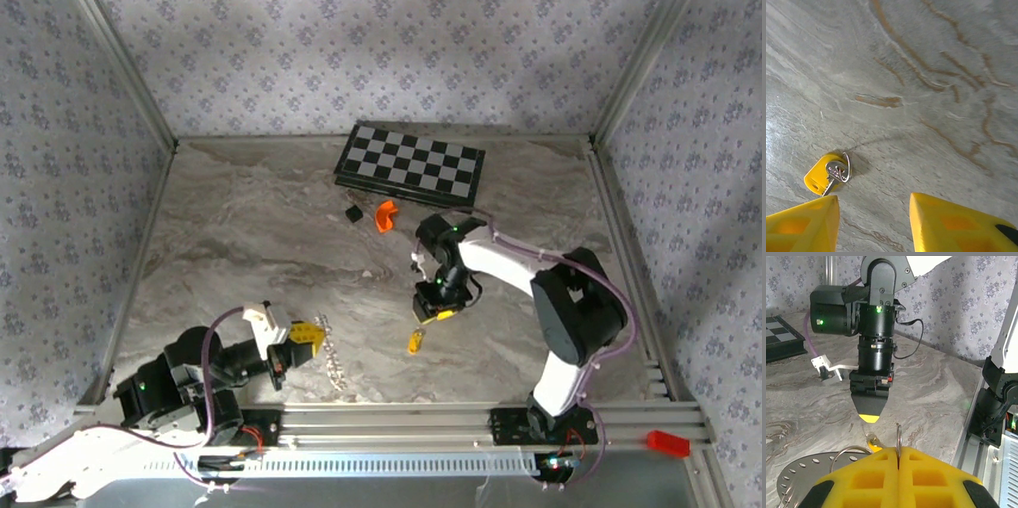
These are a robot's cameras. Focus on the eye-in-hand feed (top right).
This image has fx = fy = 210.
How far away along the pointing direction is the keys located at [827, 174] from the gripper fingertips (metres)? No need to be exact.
0.04 m.
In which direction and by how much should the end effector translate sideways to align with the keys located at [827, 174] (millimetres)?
31 mm to the left.
